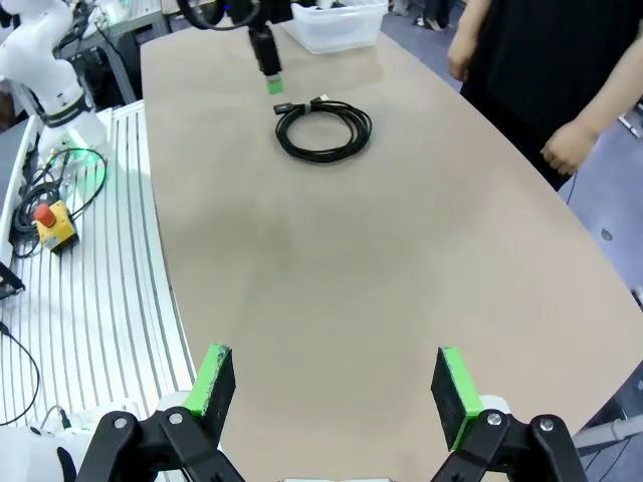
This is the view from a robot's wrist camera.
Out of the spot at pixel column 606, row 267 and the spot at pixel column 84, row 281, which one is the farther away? Farther: the spot at pixel column 84, row 281
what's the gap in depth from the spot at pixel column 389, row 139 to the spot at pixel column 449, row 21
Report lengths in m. 2.321 m more distance.
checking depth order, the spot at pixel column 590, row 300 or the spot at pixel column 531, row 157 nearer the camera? That would be the spot at pixel column 590, row 300.
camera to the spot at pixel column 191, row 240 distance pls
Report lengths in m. 0.472 m or so.
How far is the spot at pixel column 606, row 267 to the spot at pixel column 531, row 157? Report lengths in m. It's about 0.407 m.
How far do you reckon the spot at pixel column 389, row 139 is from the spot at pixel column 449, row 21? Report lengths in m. ~3.275 m
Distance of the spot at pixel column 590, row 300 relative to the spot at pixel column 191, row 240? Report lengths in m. Somewhere around 0.568 m.
